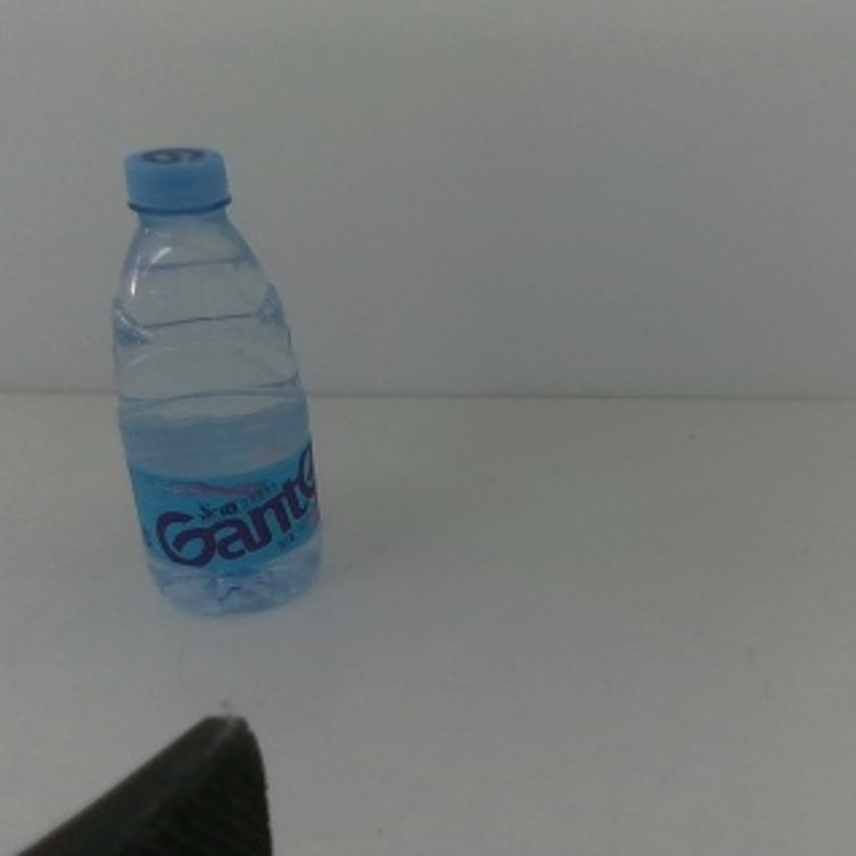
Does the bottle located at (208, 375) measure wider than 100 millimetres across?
Nope.
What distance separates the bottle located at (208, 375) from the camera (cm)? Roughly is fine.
42 centimetres.
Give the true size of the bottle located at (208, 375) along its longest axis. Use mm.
165 millimetres.
